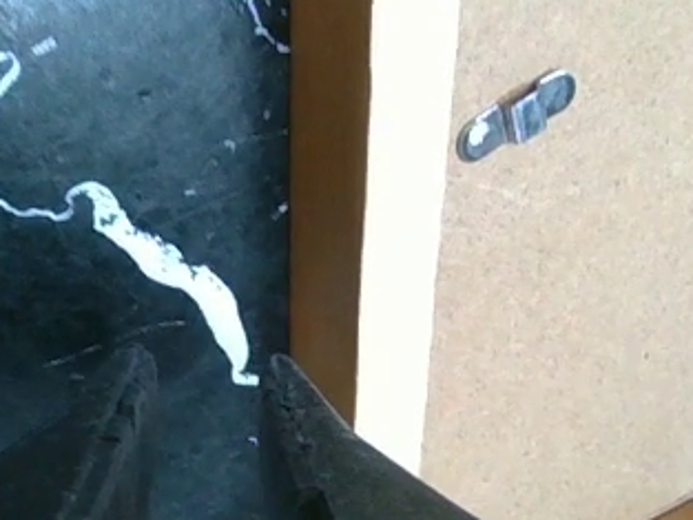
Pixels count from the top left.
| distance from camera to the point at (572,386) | 0.21 m |
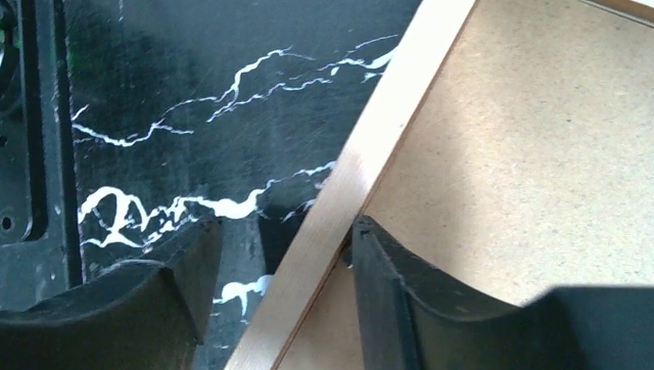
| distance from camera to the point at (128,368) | 0.07 m |
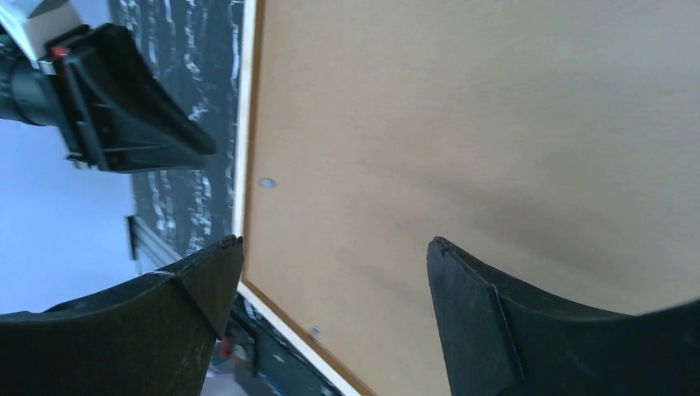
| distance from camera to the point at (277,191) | 0.32 m |
